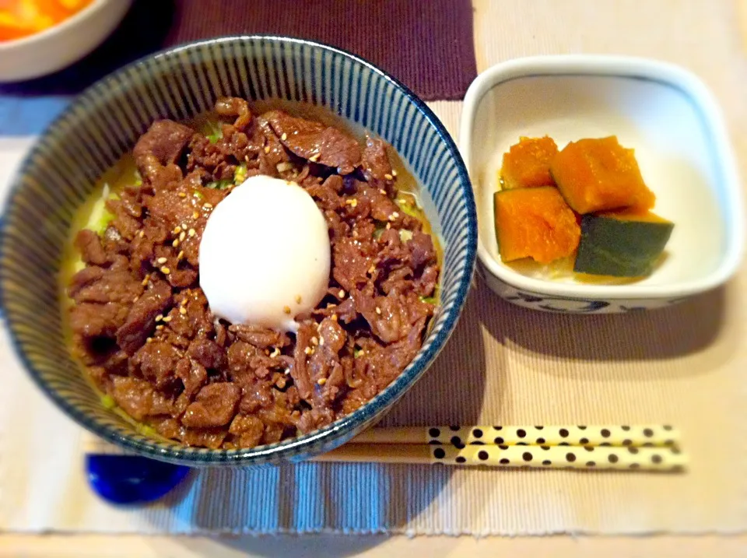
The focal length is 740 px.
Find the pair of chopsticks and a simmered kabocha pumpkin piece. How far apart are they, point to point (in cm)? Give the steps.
Pair of chopsticks: pixel (520, 447), depth ~ 27.0 cm
Simmered kabocha pumpkin piece: pixel (600, 177), depth ~ 29.1 cm
Gap in the image plane ~ 10.8 cm
Depth gap = 29.1 - 27.0 = 2.1 cm
Total distance = sqrt(gap in the image plane**2 + depth gap**2) = sqrt(10.8**2 + 2.1**2) = 11.0 cm
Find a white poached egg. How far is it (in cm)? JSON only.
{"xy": [264, 254], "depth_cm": 25.3}
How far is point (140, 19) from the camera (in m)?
0.355
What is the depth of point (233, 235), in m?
0.256
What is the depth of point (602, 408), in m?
0.281
